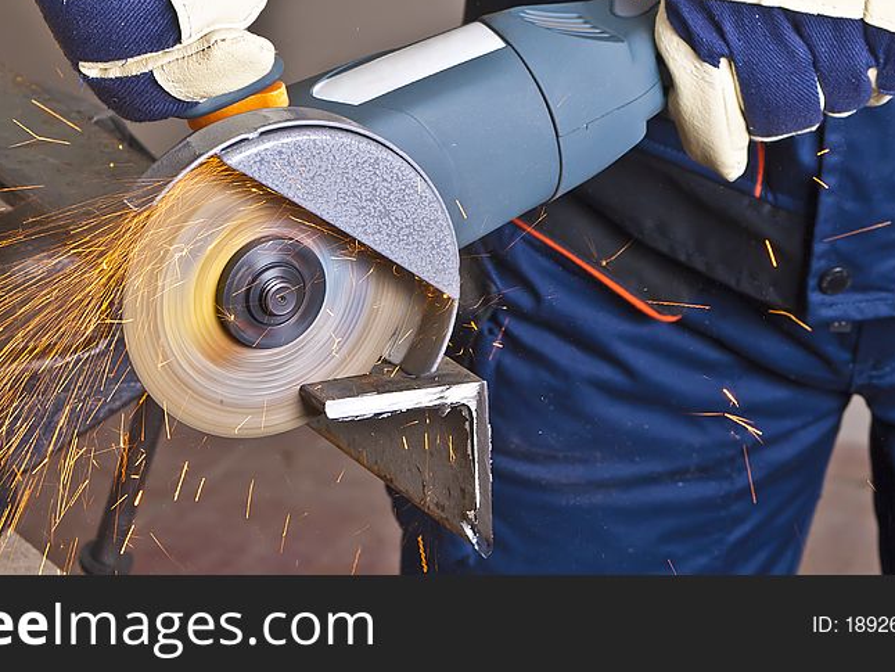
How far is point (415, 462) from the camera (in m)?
1.258
